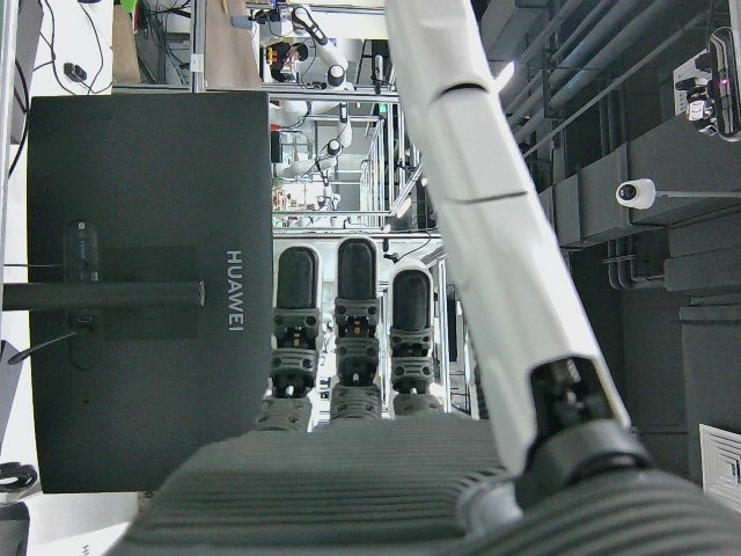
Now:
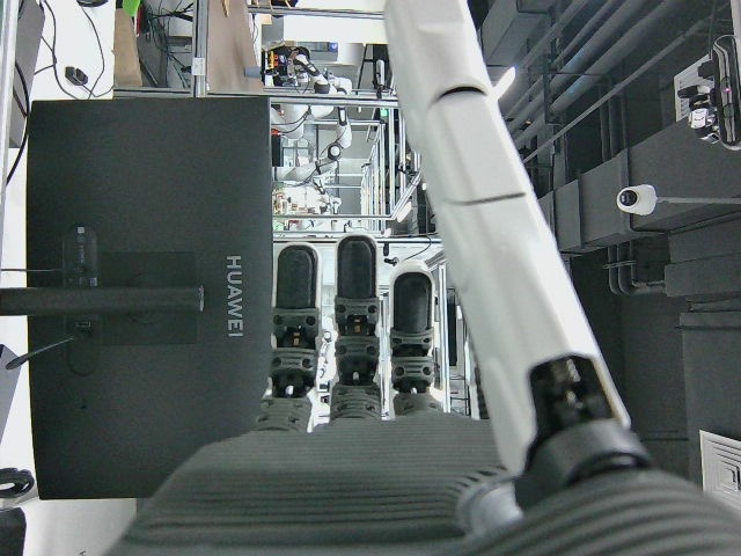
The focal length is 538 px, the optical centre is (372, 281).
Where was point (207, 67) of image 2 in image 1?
[206, 64]
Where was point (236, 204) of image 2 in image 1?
[236, 199]
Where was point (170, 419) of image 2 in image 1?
[172, 413]
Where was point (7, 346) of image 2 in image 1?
[9, 342]
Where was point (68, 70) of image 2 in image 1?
[67, 66]
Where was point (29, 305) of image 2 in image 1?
[31, 300]
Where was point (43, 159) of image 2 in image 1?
[43, 155]
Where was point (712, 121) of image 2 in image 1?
[710, 113]
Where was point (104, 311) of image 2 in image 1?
[106, 305]
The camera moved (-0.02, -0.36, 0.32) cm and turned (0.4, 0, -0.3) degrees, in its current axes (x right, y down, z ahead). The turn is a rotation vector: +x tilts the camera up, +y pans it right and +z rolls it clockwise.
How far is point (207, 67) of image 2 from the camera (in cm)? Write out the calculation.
In image 1: (206, 64)
Lens distortion: small
Corrected for the turn = (206, 64) rotated by (-0.4, 0, 0.3) degrees = (208, 67)
Parallax in x = 208 − 207 = 1 px, too small to triangulate
Depth ≈ 232.6 cm
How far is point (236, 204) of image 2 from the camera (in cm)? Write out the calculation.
In image 1: (236, 199)
Lens distortion: small
Corrected for the turn = (236, 199) rotated by (-0.4, 0, 0.3) degrees = (237, 202)
Parallax in y = 202 − 204 = -2 px, too small to triangulate
Depth ≈ 71.3 cm
